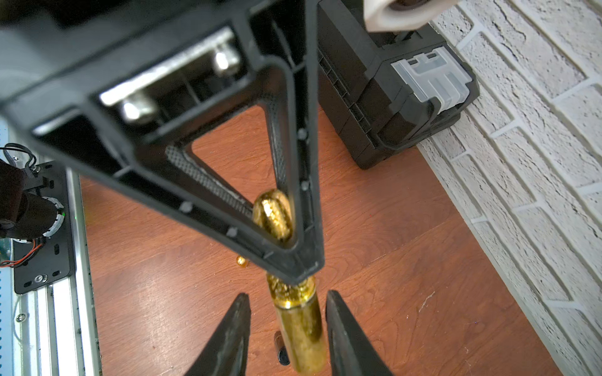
As the crow flies, the black toolbox at pixel (375,97) to the worktop at pixel (407,260) is 12 inches.
The depth of the gold lipstick at pixel (299,332) is 3 inches.
The distance between the lens and the black toolbox at pixel (375,97) is 14 inches.
The estimated depth of the point at (332,354) from the camera is 3 inches.
A string stretched from the point at (496,188) to the gold lipstick at pixel (299,332) would measure 21 inches.
Depth-wise, the point at (446,227) exceeds the point at (484,59) by 3 inches.
